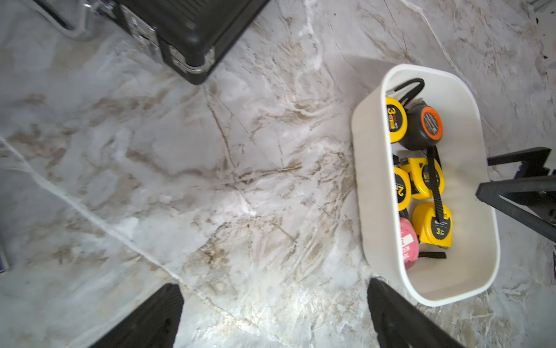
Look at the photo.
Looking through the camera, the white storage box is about 9.3 inches away.
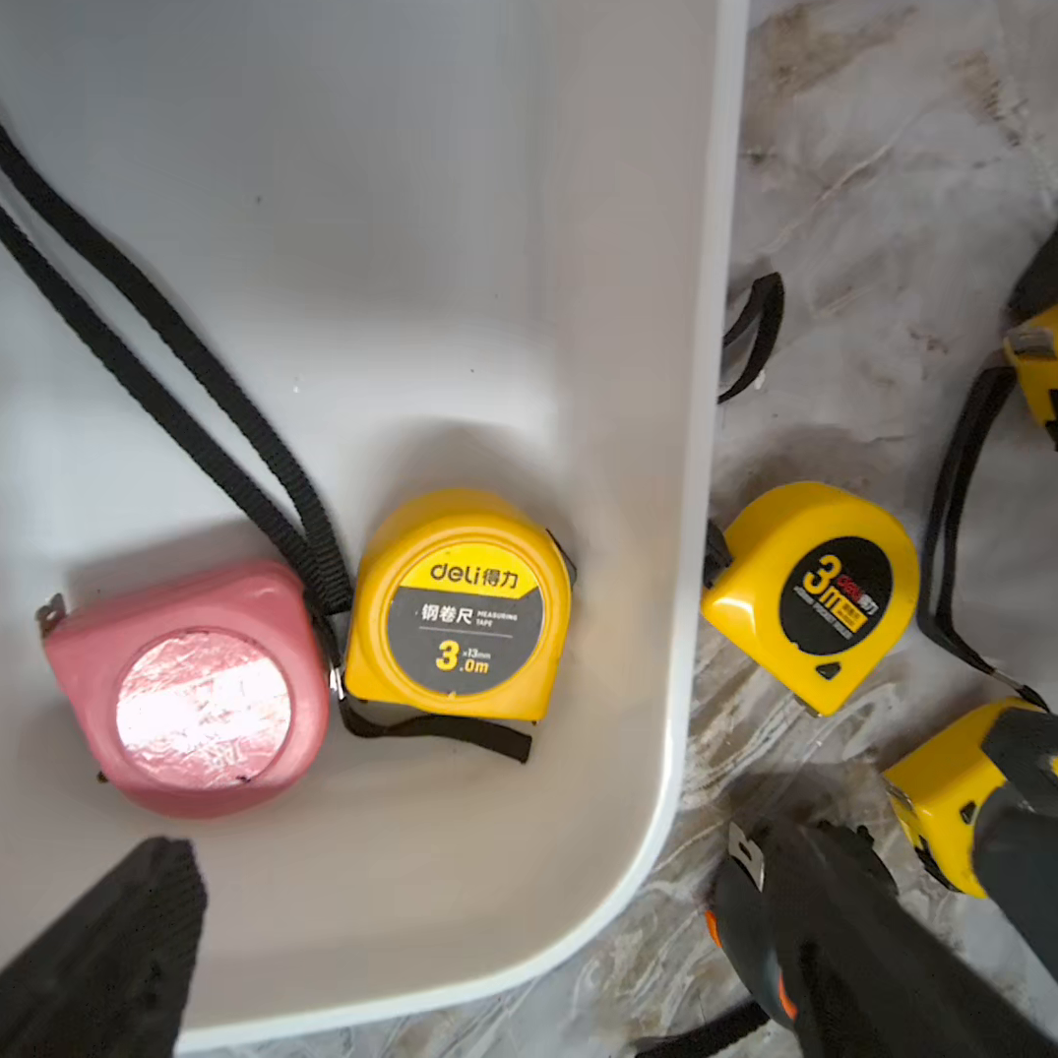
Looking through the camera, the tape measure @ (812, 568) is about 7.3 inches away.
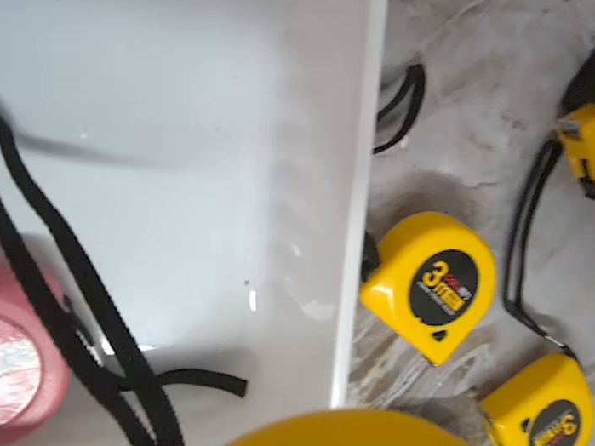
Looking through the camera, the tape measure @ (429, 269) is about 9.6 inches away.
